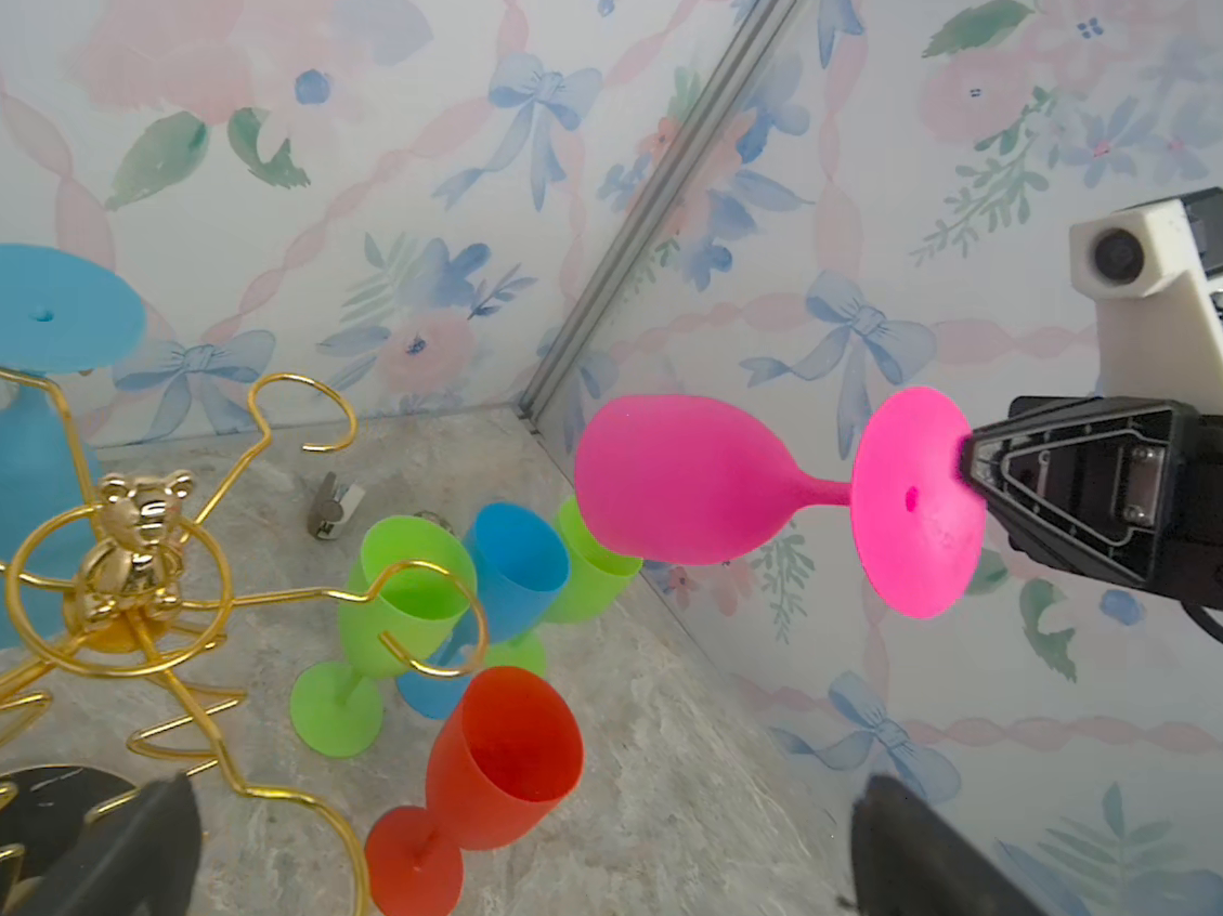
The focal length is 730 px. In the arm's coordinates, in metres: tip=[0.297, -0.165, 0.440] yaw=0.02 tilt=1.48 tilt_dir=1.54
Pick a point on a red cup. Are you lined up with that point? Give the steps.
Red cup: at (507, 754)
Where the gripper would land if lowered vertically: below the picture
Offset right in the picture ≈ 0.158 m
Offset up in the picture ≈ 0.238 m
Picture right, in the arm's axes = (cos(yaw), sin(yaw)) = (cos(0.02), sin(0.02)) = (1.000, 0.020)
Picture up, in the arm's axes = (-sin(yaw), cos(yaw)) = (-0.020, 1.000)
Move = offset right * picture right + offset up * picture up = 0.158 * (1.000, 0.020) + 0.238 * (-0.020, 1.000) = (0.153, 0.241) m
Target = tip + move = (0.297, -0.165) + (0.153, 0.241) = (0.450, 0.076) m
Length of the move = sqrt(0.153^2 + 0.241^2) = 0.285 m
Lined up (within 0.02 m)? 0.285 >= 0.02, so no
